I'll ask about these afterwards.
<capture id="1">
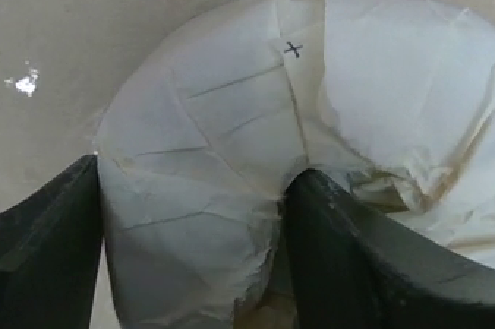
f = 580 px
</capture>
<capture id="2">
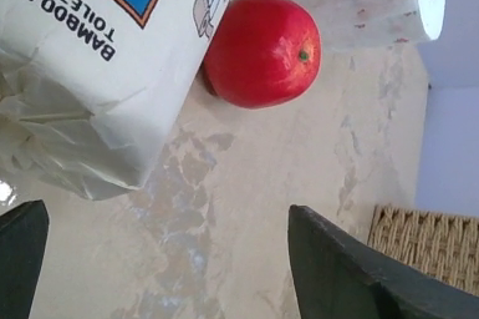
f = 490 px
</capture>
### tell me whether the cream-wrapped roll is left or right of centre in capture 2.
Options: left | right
left

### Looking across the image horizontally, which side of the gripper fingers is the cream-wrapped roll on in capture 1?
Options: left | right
right

